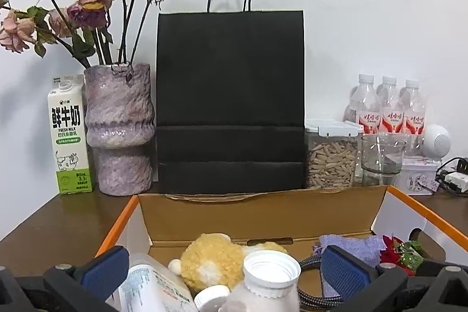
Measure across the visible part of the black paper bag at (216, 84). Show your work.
Actual size: about 25.1 cm
Edge pixels: (156, 84), (303, 84)
Apparent size = 303 - 156 = 147 px
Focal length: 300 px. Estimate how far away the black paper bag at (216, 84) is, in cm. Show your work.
Distance from the camera = focal length * actual size / apparent size = 300 * 25.1 / 147 = 51.2 cm
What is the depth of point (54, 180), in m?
0.662
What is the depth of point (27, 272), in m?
0.300
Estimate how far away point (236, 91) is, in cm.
49.8
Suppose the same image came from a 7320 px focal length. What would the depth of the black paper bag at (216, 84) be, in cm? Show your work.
Distance from the camera = focal length * actual size / apparent size = 7320 * 25.1 / 147 = 1249.9 cm
